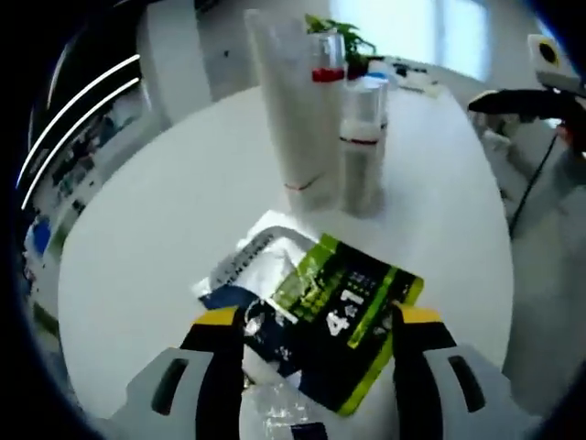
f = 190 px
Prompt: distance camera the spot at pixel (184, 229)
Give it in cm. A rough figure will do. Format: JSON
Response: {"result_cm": 20}

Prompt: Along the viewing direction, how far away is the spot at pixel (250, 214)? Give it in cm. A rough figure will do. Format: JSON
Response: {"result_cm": 20}

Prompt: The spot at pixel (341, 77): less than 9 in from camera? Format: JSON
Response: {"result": true}

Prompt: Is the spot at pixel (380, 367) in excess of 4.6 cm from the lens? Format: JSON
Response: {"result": true}

